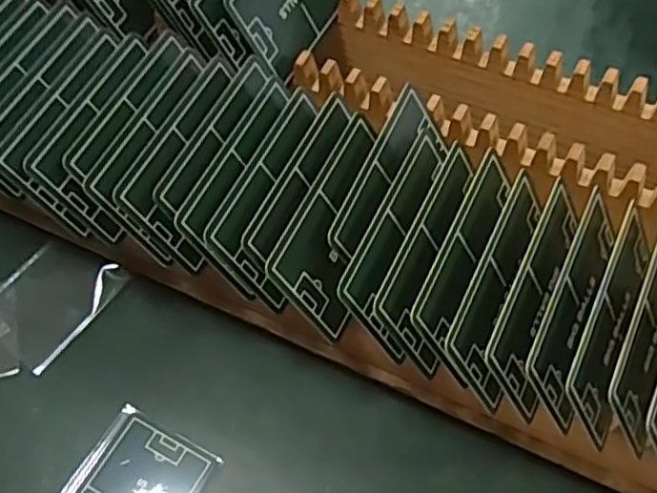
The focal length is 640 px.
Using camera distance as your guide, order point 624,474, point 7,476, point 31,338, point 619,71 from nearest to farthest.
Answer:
point 624,474
point 7,476
point 31,338
point 619,71

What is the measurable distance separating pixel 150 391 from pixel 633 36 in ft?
1.24

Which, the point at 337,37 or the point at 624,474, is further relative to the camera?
the point at 337,37

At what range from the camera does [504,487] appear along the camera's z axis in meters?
0.30

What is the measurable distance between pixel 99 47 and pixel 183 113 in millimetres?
56

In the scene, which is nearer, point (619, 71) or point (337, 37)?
point (337, 37)

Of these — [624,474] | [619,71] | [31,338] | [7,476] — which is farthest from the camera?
[619,71]

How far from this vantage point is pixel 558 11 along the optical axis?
45.3 centimetres

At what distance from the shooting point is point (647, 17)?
1.485ft

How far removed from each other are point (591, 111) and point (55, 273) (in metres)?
0.30

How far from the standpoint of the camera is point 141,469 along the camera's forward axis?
11.90 inches

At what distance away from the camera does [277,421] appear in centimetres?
31.7

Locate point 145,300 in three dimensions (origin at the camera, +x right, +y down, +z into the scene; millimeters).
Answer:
(-101, 32, 350)

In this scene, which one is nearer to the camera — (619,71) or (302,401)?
(302,401)

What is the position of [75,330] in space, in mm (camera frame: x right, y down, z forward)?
(-139, 48, 346)

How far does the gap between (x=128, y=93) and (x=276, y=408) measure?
163 millimetres

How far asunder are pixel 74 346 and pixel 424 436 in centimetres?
19.3

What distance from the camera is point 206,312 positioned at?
13.48 inches

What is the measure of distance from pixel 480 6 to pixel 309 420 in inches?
11.86

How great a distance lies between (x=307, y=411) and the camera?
0.32 meters

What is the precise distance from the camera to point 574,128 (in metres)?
0.34

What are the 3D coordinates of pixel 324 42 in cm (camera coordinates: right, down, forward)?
(-0.3, -11.1, 37.6)

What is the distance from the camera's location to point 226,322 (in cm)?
34.0
